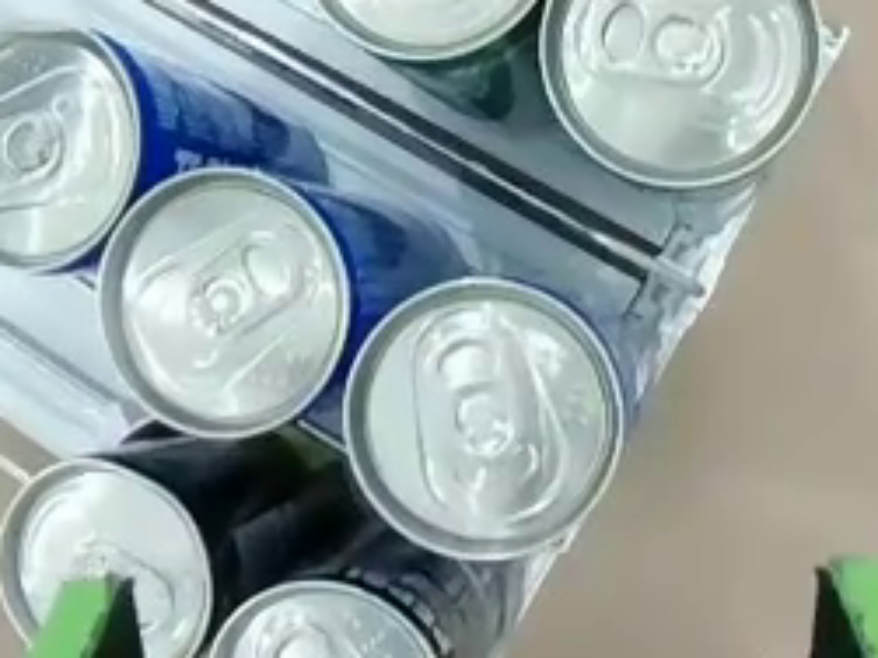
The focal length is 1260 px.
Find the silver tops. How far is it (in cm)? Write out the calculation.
Location: (487, 414)
Opposite edges: (482, 278), (482, 558)
Span in pixels = 558 - 278 = 280 px
True span ≈ 5.2 cm
Depth = focal length · true span / span in pixels = 1260 · 5.2 / 280 = 23.4 cm
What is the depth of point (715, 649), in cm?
35.6
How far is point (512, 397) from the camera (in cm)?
22.6
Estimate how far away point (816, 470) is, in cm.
35.4
